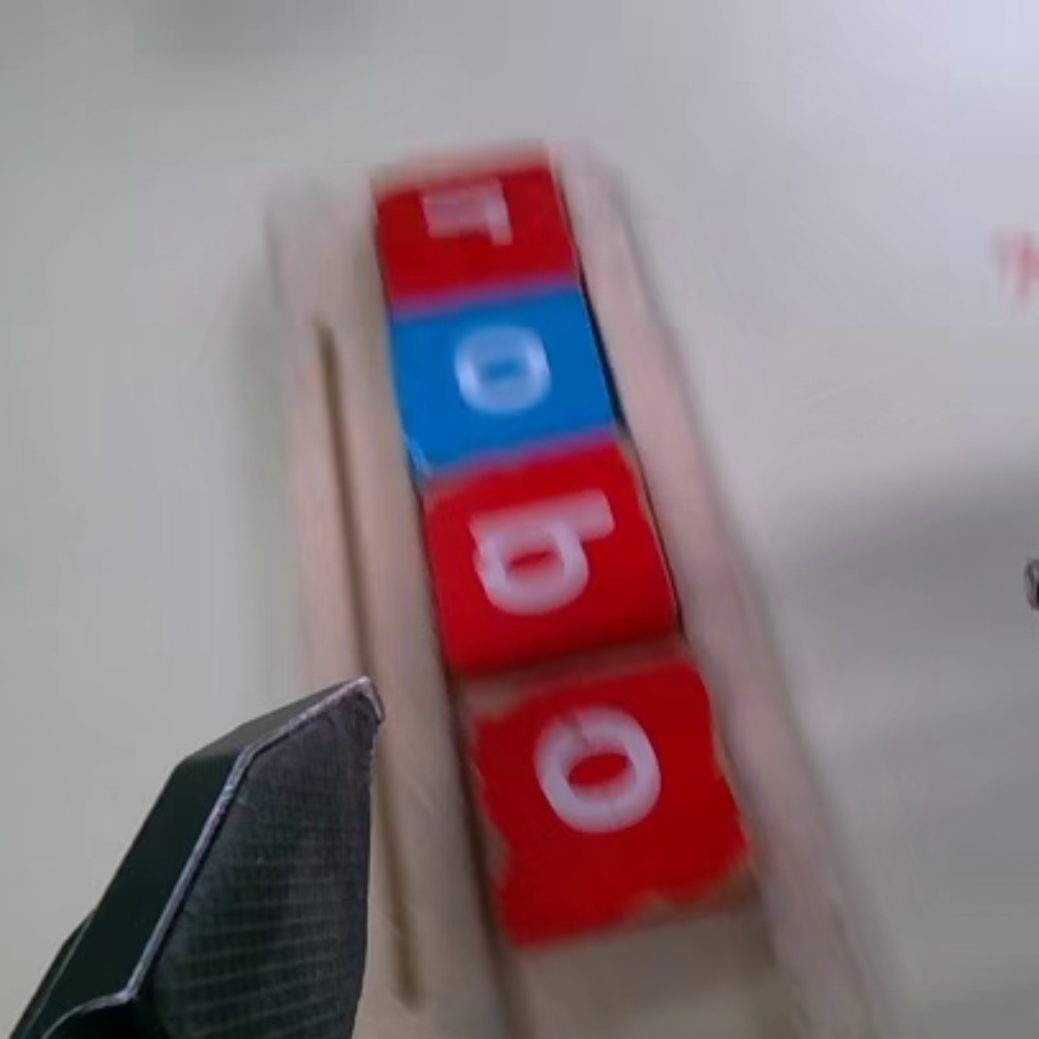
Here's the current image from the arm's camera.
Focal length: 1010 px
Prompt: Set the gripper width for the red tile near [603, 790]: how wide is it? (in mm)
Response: 28 millimeters

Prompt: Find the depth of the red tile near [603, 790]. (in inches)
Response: 4.6 inches

